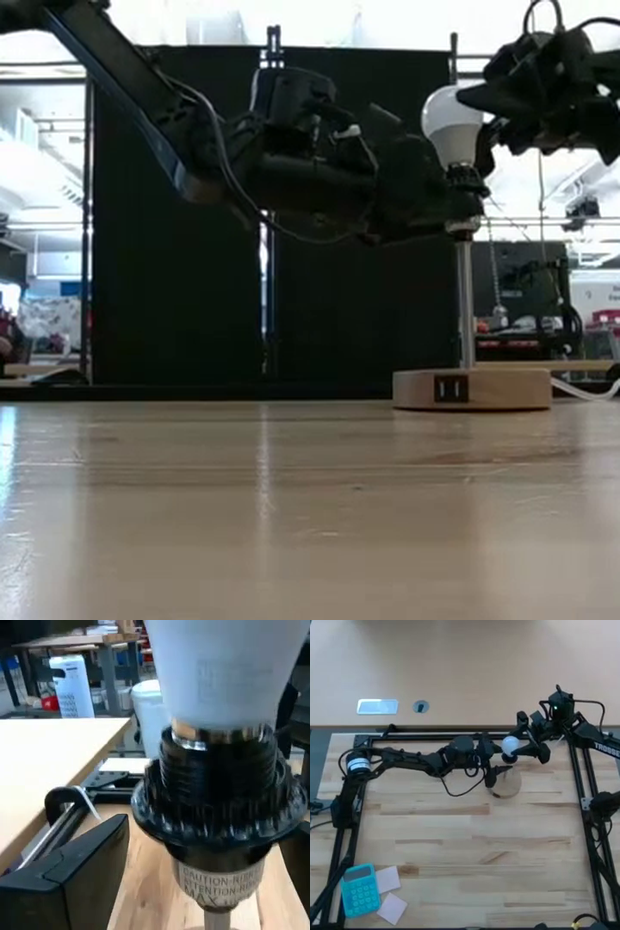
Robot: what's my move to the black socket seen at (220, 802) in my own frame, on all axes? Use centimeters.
Right: 0 cm / up: 2 cm / back: 3 cm.
